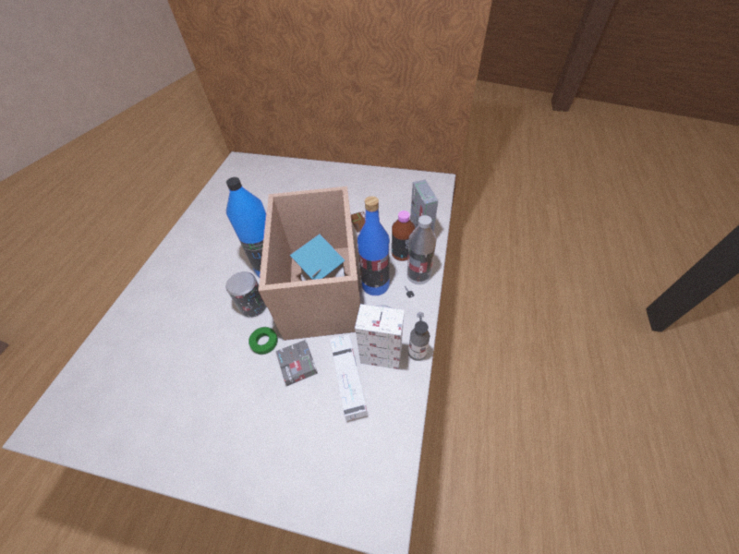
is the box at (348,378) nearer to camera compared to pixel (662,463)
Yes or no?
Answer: Yes.
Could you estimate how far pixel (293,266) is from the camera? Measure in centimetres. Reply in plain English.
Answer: The distance from the camera to pixel (293,266) is 102.0 cm.
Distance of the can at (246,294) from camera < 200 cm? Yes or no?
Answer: Yes.
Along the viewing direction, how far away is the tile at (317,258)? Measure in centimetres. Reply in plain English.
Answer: Relative to the camera, the tile at (317,258) sits at a depth of 88.9 cm.
